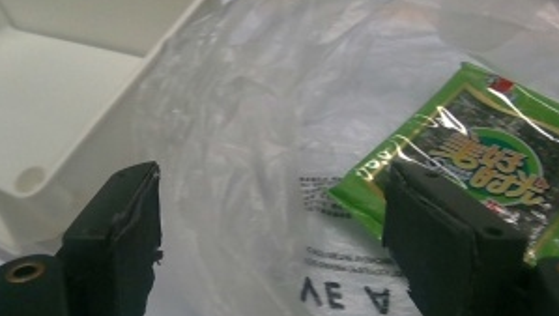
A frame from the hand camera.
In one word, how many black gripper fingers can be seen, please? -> Two
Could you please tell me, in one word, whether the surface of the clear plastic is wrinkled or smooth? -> Wrinkled
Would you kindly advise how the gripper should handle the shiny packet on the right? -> Please grip it gently by its edges so that the wrapper and its contents aren't crushed.
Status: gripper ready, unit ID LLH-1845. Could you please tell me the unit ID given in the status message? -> The unit ID is LLH-1845.
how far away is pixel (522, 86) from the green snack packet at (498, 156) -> 5.1 cm
